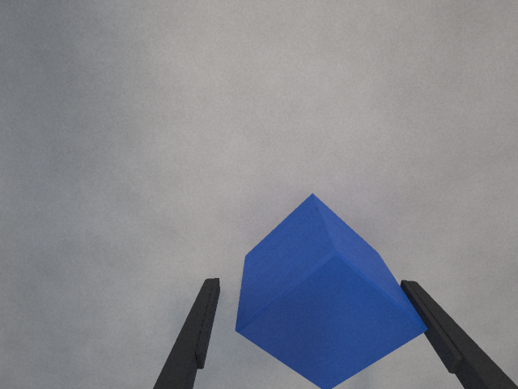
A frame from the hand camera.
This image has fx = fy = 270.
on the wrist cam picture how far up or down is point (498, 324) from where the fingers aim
down: 4.4 centimeters
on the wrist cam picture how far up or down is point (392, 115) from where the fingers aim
up: 6.3 centimeters
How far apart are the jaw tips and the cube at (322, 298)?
about 2.5 centimeters
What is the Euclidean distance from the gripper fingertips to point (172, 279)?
about 7.2 centimeters
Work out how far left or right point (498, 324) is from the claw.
right: 10.8 centimeters
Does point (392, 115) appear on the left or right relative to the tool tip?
right
